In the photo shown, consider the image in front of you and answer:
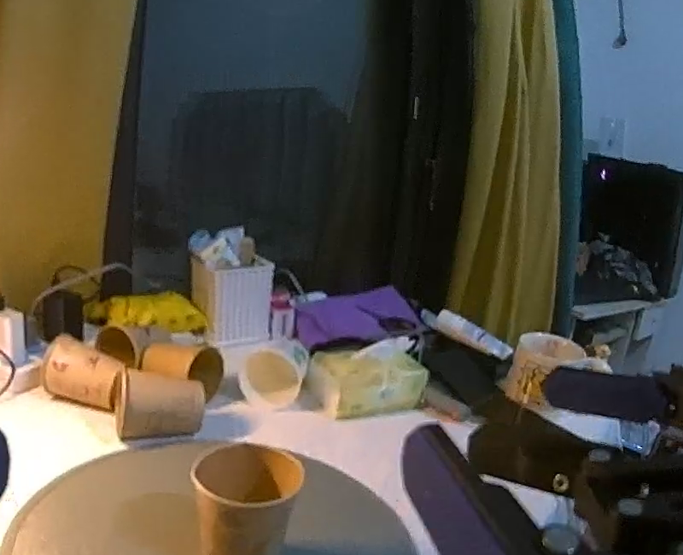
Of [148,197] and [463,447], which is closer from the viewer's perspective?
[463,447]

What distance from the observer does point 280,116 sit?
1.034m

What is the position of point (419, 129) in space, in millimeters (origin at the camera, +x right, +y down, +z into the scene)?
(212, -373, 1301)

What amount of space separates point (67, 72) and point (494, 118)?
1012 millimetres

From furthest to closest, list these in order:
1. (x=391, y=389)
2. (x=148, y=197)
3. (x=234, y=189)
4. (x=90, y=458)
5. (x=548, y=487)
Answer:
(x=234, y=189)
(x=148, y=197)
(x=391, y=389)
(x=90, y=458)
(x=548, y=487)

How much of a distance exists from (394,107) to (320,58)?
0.970 ft

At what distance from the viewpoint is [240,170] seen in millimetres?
966

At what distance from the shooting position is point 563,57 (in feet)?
4.090

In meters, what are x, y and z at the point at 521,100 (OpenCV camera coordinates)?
(0.484, -0.443, 1.244)

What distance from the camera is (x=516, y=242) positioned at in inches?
50.79

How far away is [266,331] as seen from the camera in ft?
2.556

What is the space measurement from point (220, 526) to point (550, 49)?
53.88 inches

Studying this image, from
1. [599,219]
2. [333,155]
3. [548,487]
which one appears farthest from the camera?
[599,219]

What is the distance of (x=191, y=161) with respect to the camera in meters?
0.859

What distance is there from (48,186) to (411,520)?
1.814ft

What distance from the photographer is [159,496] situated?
39.3cm

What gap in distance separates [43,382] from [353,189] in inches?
38.02

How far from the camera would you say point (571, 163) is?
126.6cm

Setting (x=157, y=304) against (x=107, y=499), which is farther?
(x=157, y=304)

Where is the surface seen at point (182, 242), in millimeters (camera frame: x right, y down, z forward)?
(-274, -63, 874)

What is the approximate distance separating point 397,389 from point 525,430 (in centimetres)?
45.1

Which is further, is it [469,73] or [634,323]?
[634,323]

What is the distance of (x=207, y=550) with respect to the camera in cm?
31.2
